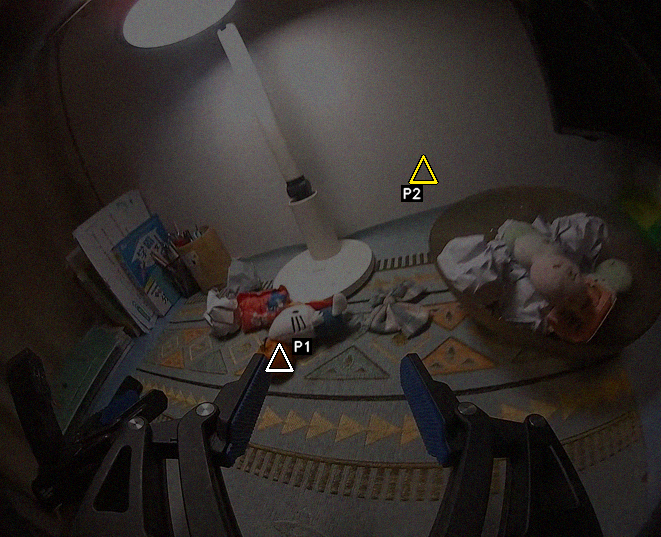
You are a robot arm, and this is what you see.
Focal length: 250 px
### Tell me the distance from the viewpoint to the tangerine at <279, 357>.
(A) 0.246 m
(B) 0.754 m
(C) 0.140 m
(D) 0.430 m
(A) 0.246 m

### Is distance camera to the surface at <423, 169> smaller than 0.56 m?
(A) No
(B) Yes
(B) Yes

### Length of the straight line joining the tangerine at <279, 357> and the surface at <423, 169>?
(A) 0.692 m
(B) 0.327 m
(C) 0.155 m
(B) 0.327 m

